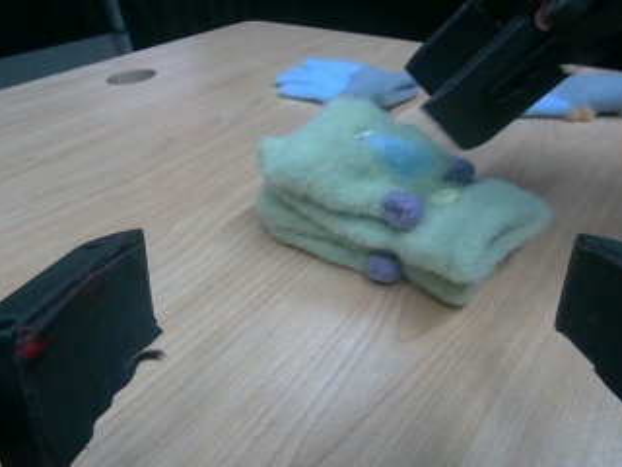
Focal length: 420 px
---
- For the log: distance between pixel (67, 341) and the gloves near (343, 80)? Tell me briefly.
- approx 13.0 in
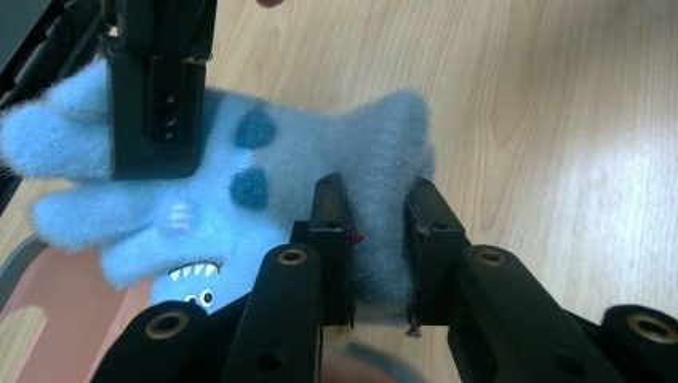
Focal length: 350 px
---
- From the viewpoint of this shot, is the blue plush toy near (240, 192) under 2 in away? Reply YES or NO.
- NO.
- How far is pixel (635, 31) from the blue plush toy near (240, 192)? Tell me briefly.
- ~11.1 in
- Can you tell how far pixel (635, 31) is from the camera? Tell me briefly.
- Pixel (635, 31) sits about 9.1 in away.
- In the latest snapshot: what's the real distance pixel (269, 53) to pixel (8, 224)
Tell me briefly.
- Approximately 12.8 in.
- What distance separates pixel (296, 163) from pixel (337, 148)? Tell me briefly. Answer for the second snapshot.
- I get 0.5 in.
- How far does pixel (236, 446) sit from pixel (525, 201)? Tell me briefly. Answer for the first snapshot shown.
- I'd say 5.4 in.
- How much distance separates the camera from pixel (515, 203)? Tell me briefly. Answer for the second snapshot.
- The camera is 8.5 in from pixel (515, 203).
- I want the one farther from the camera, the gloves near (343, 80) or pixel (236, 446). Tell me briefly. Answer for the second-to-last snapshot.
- The gloves near (343, 80).
